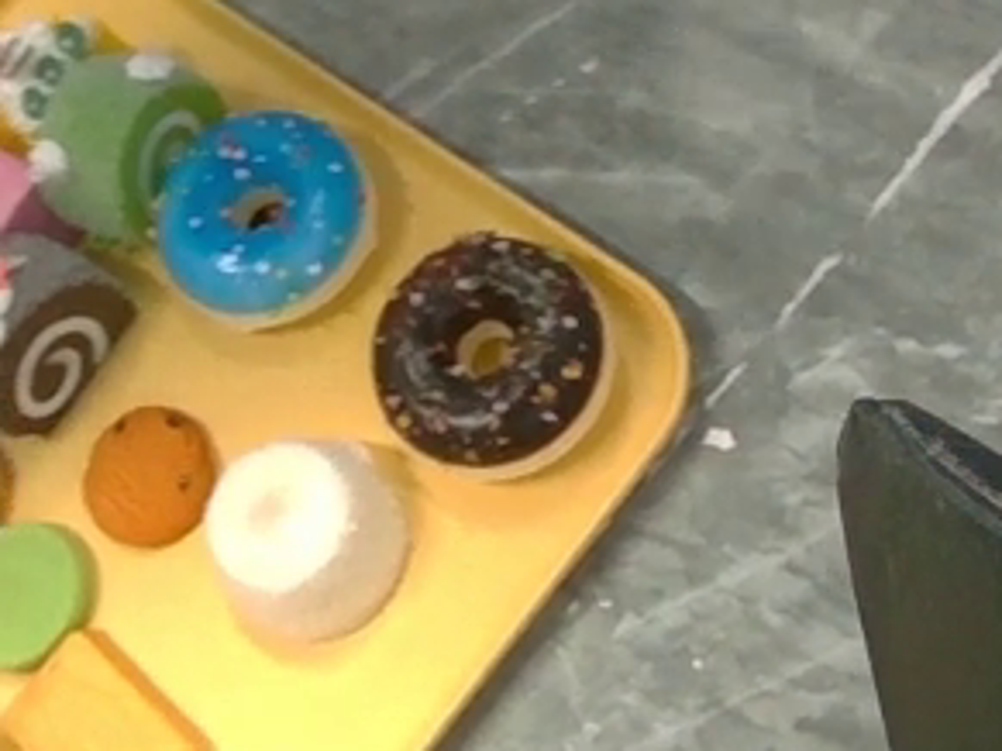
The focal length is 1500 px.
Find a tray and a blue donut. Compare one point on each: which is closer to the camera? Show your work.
Tray: at (325, 721), depth: about 40.8 cm
Blue donut: at (263, 204), depth: about 46.7 cm
Comparison: 40.8 < 46.7
Closer to the camera: tray
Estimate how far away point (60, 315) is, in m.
0.448
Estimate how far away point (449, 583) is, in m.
0.414
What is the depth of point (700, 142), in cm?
45.0
